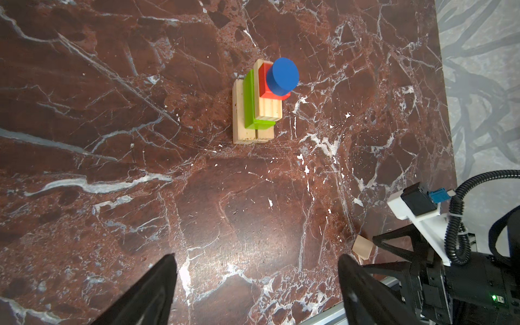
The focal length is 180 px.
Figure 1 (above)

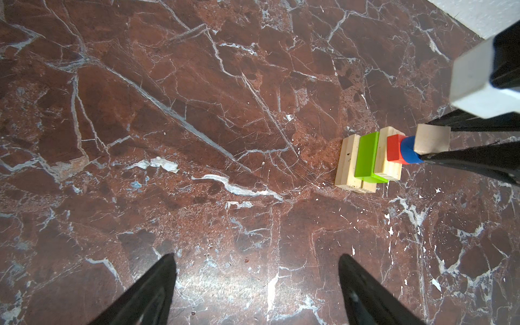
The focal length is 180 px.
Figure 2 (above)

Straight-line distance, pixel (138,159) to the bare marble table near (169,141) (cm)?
I get 4.0 cm.
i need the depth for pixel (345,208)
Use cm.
Its depth is about 29.0 cm.
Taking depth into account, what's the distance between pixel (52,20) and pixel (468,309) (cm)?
Just about 76.2 cm.
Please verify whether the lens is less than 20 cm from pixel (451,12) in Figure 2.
No.
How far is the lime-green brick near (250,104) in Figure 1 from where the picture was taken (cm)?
The lime-green brick near (250,104) in Figure 1 sits about 21.7 cm away.
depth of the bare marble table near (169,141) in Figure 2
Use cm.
Approximately 23.0 cm.
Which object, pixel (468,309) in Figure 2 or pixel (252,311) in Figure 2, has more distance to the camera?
Pixel (468,309) in Figure 2 is deeper.
